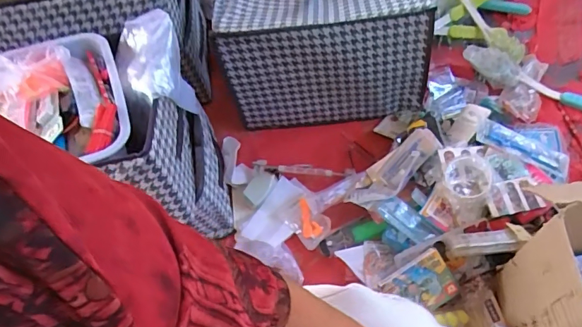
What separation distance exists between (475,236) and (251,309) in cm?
56.2

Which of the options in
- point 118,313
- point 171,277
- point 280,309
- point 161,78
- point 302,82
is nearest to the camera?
point 118,313

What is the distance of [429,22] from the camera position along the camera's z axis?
31.43 inches

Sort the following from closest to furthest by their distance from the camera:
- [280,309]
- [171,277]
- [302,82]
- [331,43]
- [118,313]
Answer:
[118,313]
[171,277]
[280,309]
[331,43]
[302,82]

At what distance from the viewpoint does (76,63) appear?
77.6 cm

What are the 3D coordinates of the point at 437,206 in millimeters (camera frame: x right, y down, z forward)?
(268, 79, 775)

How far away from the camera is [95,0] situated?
0.82 m

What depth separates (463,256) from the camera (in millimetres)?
706

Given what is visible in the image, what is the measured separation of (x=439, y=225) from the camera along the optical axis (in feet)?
2.49

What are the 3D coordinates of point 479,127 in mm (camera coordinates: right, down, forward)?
(372, -72, 839)

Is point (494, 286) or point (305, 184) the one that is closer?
point (494, 286)

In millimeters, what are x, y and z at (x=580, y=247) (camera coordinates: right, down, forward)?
(460, 132, 647)

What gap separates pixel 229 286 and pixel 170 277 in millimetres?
43

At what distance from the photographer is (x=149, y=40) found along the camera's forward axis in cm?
75.9

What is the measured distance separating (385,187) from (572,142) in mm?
426

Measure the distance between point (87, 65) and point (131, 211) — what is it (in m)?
0.66

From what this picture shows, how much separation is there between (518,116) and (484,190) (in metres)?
0.22

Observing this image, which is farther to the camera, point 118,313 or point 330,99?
point 330,99

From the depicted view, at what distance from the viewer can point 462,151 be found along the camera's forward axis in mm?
820

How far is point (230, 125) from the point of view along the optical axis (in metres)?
1.07

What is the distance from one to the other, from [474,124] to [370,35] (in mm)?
270

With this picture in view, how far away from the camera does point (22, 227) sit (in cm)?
15.6
